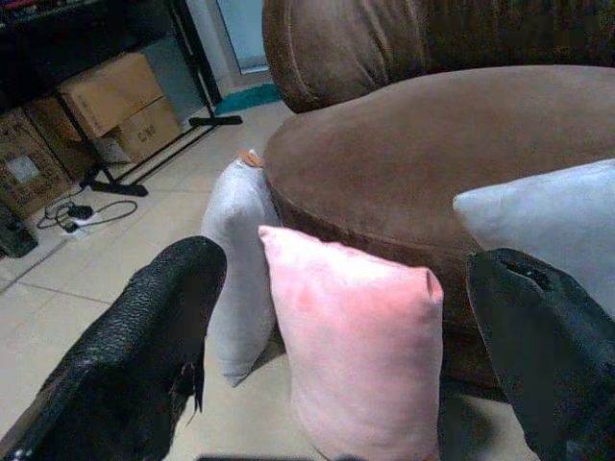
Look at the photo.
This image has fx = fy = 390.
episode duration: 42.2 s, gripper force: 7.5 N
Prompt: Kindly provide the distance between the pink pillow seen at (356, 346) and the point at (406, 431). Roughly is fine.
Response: 14cm

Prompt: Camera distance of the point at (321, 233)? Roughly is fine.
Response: The depth is 57cm.

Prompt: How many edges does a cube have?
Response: 12 edges

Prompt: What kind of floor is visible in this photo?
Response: The floor is covered in pale, shiny tiles.

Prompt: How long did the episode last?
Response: 42.2 seconds

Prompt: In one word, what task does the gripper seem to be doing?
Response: Grasping

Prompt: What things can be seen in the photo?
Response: There are a pink pillow, two whitish-grey pillows, a brown sofa, cardboard boxes, a black metal stand and a cable, with black gripper fingers in front.

